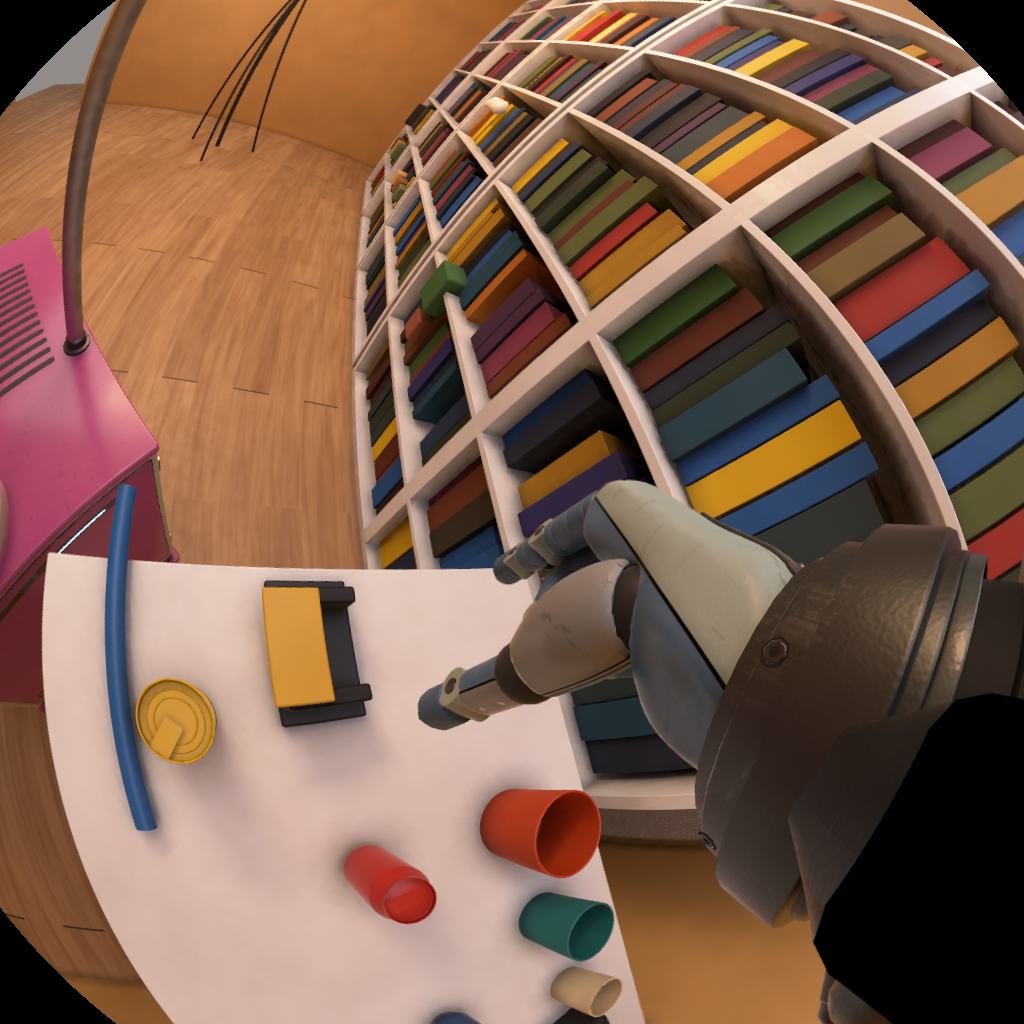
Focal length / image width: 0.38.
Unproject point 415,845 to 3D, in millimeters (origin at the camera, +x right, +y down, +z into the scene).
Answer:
(-92, 316, 267)

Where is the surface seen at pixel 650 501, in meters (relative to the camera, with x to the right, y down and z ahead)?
(0.034, -0.003, 0.092)

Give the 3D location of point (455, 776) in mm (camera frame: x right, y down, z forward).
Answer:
(-58, 270, 332)

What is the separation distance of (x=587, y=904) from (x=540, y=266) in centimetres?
116.7

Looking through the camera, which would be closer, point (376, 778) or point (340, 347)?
point (376, 778)

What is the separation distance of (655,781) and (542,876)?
0.250 m

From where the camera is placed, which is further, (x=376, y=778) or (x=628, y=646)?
(x=376, y=778)

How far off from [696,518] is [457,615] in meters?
0.380

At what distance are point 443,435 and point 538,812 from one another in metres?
0.872

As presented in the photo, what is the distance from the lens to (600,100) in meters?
0.623

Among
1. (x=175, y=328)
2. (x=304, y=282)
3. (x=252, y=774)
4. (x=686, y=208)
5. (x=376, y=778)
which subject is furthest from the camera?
(x=304, y=282)

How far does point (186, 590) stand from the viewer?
0.804ft

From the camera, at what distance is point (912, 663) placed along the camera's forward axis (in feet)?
0.067

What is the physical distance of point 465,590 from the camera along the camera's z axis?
452mm

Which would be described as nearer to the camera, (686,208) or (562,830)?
(562,830)

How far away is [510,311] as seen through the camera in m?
0.804

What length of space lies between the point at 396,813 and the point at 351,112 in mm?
4479

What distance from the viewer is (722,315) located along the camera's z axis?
0.471m

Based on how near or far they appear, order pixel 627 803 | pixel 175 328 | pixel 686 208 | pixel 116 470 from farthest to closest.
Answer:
pixel 175 328
pixel 686 208
pixel 627 803
pixel 116 470

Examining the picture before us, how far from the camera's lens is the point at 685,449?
500 millimetres

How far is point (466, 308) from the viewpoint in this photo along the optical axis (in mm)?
948

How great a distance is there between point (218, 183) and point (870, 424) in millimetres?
3113

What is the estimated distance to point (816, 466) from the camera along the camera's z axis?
1.264 ft
